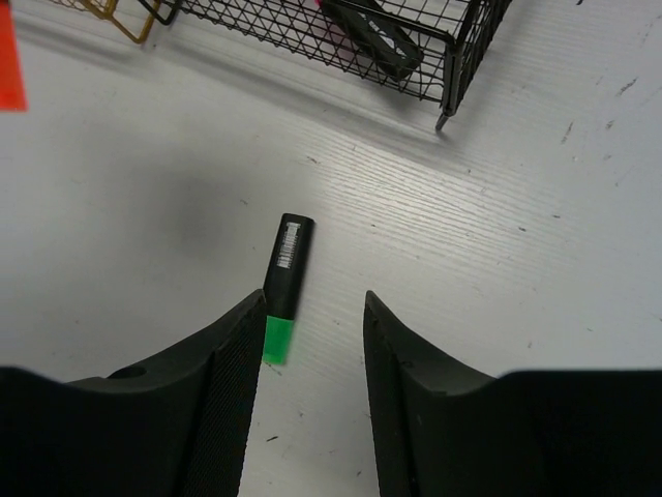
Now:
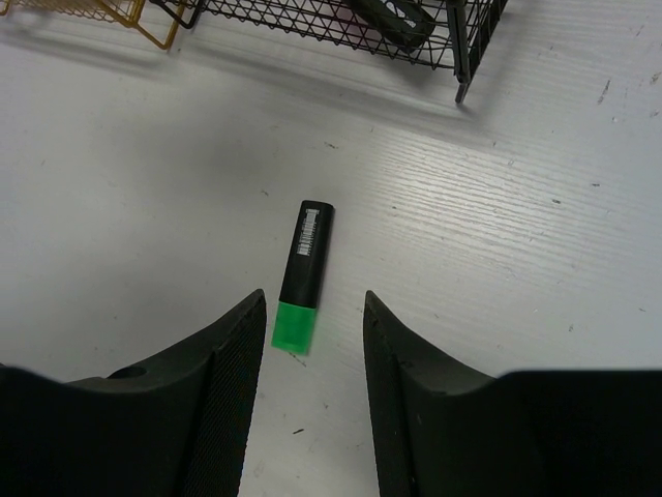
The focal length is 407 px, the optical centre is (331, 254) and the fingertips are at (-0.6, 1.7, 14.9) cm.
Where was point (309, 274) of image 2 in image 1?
[288, 286]
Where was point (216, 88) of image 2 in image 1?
[194, 90]
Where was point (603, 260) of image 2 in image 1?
[560, 284]
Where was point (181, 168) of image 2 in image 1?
[154, 170]
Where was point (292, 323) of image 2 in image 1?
[270, 334]
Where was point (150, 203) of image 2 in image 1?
[119, 205]
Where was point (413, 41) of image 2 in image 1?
[403, 73]
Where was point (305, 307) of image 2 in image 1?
[283, 318]
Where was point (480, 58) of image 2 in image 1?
[463, 94]
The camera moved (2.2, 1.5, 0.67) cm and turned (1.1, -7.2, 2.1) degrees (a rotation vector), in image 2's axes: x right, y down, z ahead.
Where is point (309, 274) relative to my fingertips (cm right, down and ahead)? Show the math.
Same point in image 1: (288, 286)
Lens distortion: small
With the camera's turn undone = (288, 286) rotated by (-1.1, 7.2, -2.1) degrees = (341, 294)
Shift in x = 341 - 309 = 32 px
Pixels from centre = 341 - 331 = 10 px
Depth = (focal length * move right - pixels from centre * move ahead) / shift = (407 * 2.2 - 10 * 0.67) / 32 = (895.4 - 6.7) / 32 = 888.7 / 32 = 27.8 cm
Right of the camera = (x - centre x) * depth / focal length = (309 - 331) * 27.8 / 407 = -1.5 cm
Down from the camera = (y - centre y) * depth / focal length = (274 - 254) * 27.8 / 407 = 1.4 cm
From the fingertips = (right, down, depth) - fingertips = (-1.5, 1.4, 27.8) - (-0.6, 1.7, 14.9) = (-0.9, -0.3, 12.9) cm
Between the fingers? no
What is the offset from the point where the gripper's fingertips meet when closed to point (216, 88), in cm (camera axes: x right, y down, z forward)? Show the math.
Same point in image 1: (194, 90)
Lens distortion: small
With the camera's turn undone = (194, 90) rotated by (-1.1, 7.2, -2.1) degrees = (244, 108)
Shift in x = 244 - 216 = 28 px
Pixels from centre = 244 - 331 = -87 px
Depth = (focal length * move right - pixels from centre * move ahead) / shift = (407 * 2.2 - (-87) * 0.67) / 28 = (895.4 - (-58.29)) / 28 = 953.69 / 28 = 34.1 cm
Right of the camera ~ -9.7 cm
Down from the camera ~ -14.0 cm
From the fingertips = (right, down, depth) - fingertips = (-9.7, -14.0, 34.1) - (-0.6, 1.7, 14.9) = (-9.1, -15.7, 19.2) cm
Between the fingers? no
